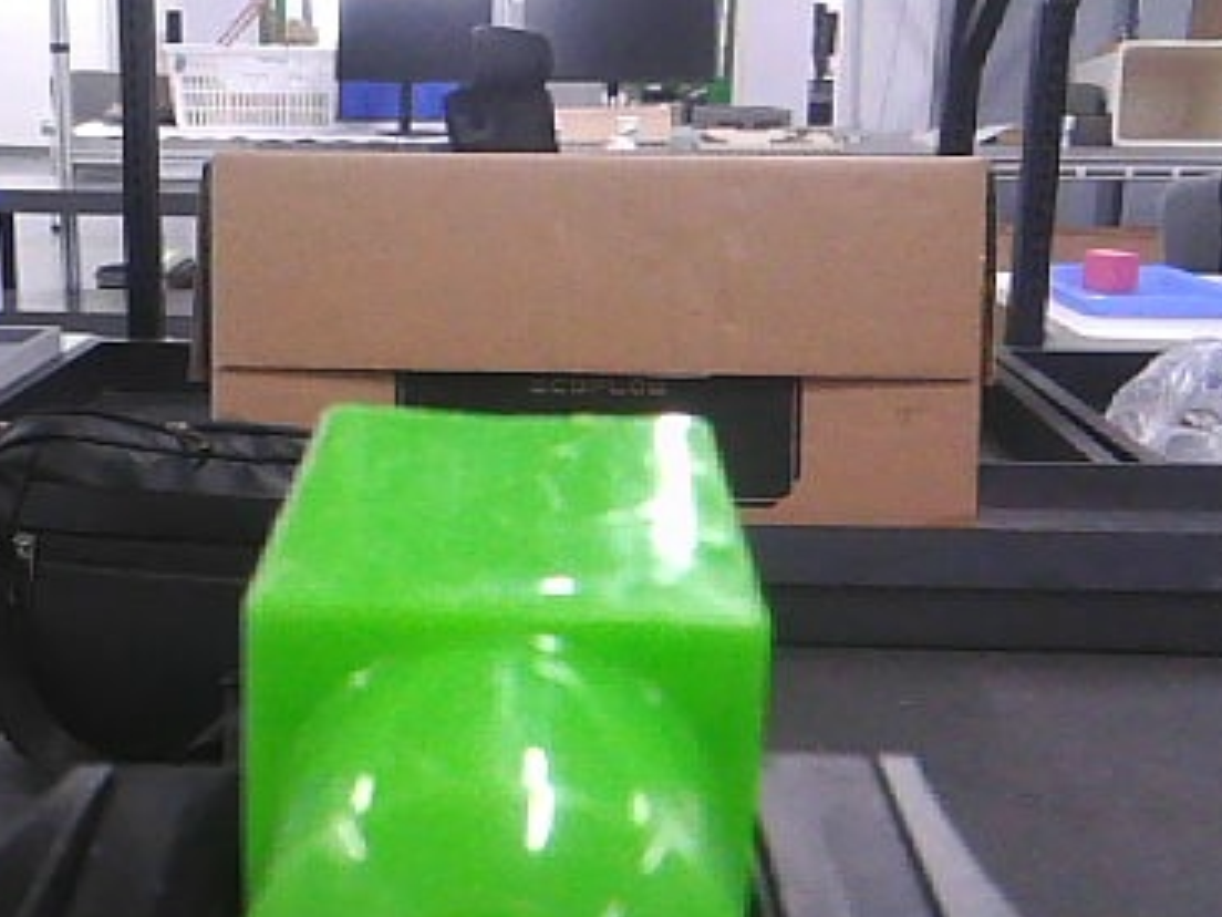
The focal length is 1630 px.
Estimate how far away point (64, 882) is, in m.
0.092
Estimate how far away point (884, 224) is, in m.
0.928
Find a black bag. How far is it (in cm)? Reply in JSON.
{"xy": [84, 559], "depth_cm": 79.6}
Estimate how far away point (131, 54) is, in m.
1.840
